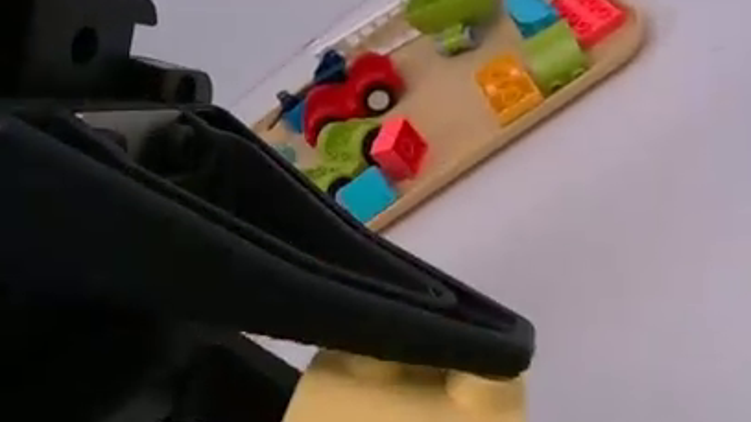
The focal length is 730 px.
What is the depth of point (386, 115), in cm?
59.7
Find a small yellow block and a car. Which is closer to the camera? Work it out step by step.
Small yellow block: pixel (510, 93), depth ≈ 47.3 cm
Car: pixel (371, 89), depth ≈ 59.0 cm
Depths: 47.3 < 59.0
Closer to the camera: small yellow block
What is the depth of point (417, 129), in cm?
55.4
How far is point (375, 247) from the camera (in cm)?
12.3
